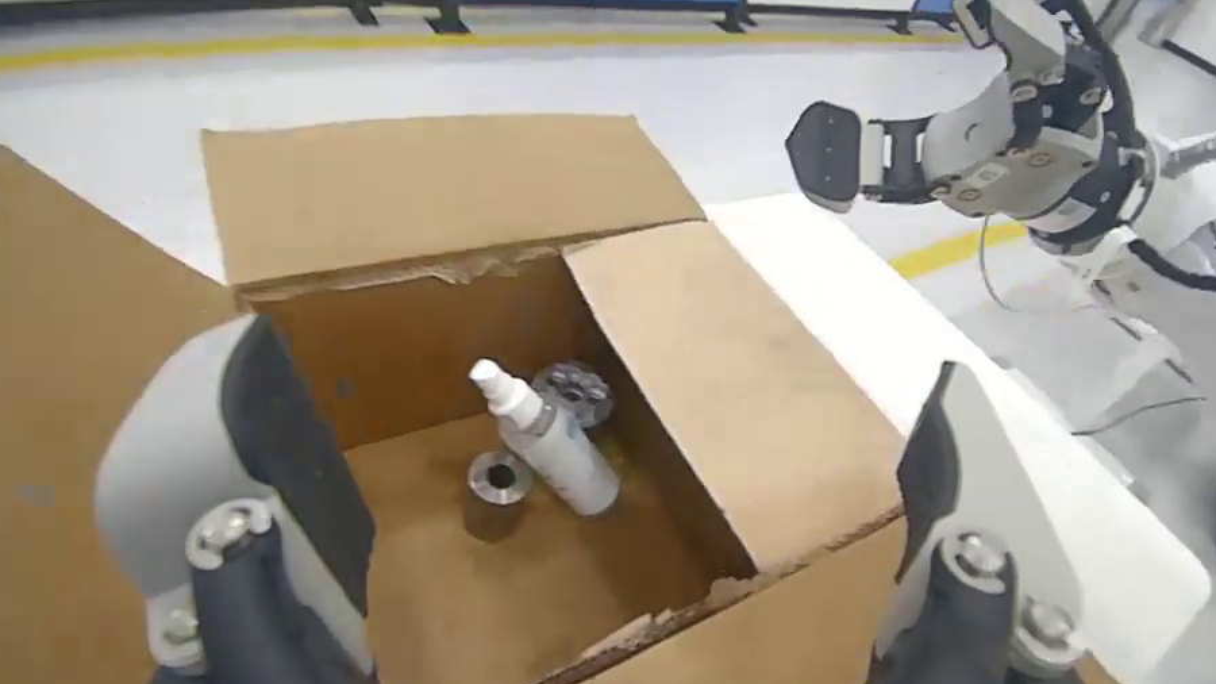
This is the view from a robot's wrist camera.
**Is the width of the white spray bottle at (538, 430) above 1.6 cm?**
Yes

